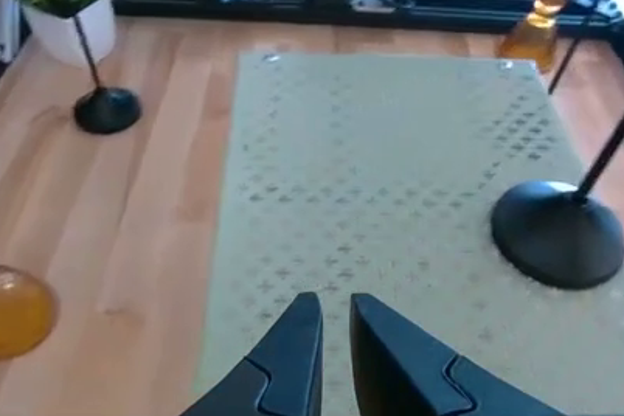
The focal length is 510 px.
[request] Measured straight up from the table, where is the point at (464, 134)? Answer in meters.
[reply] Approx. 0.134 m
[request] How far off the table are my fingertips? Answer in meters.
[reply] Approx. 0.248 m
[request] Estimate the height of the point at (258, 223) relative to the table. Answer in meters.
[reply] Approx. 0.135 m
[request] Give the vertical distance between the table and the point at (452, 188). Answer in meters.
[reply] Approx. 0.134 m
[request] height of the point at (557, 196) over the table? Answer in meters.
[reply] Approx. 0.154 m
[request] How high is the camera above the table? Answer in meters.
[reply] Approx. 0.346 m
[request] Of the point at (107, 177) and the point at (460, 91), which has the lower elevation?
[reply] The point at (107, 177)
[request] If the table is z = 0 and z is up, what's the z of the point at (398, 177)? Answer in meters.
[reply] Approx. 0.134 m
